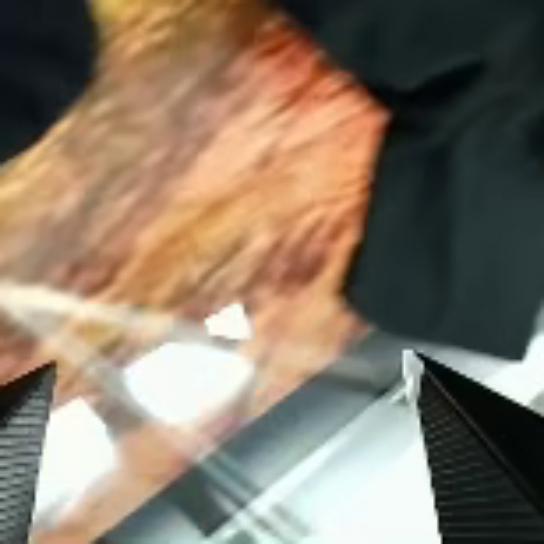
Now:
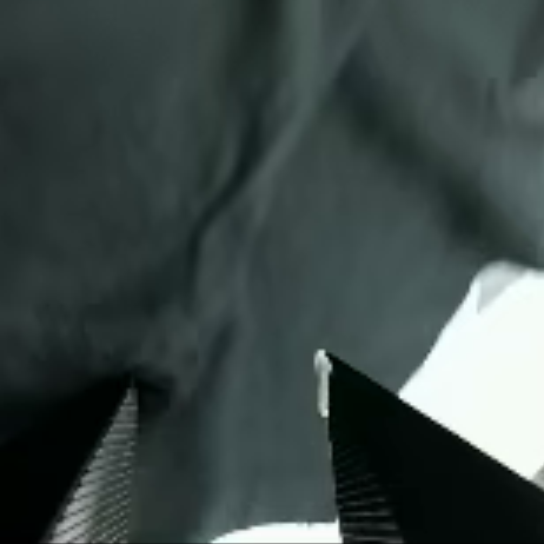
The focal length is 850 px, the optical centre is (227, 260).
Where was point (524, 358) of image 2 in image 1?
out of view
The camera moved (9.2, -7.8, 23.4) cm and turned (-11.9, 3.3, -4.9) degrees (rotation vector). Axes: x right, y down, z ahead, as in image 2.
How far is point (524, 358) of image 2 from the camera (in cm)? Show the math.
In image 1: out of view, so can't triangulate
Depth ≈ 33.8 cm
